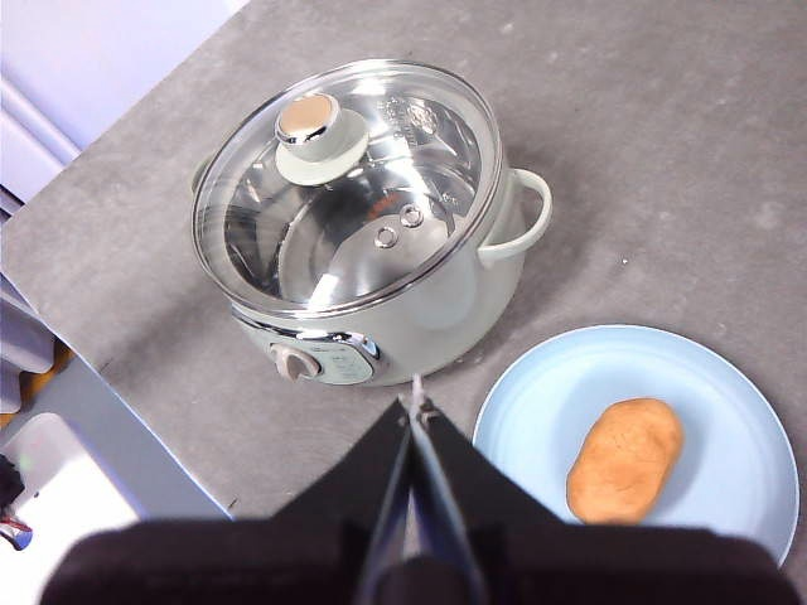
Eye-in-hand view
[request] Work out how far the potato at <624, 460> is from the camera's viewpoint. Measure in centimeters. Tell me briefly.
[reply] The distance from the camera to the potato at <624, 460> is 34.1 cm.
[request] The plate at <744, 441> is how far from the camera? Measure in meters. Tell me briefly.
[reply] Measured from the camera, the plate at <744, 441> is 0.375 m away.
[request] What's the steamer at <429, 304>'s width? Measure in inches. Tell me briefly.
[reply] Measured across, the steamer at <429, 304> comes to 9.0 in.
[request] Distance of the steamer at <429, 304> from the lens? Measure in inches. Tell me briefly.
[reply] Along the camera's viewing axis, the steamer at <429, 304> is 14.8 in out.
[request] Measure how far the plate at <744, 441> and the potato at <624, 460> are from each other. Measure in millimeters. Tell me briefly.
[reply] distance from the plate at <744, 441> to the potato at <624, 460> is roughly 97 mm
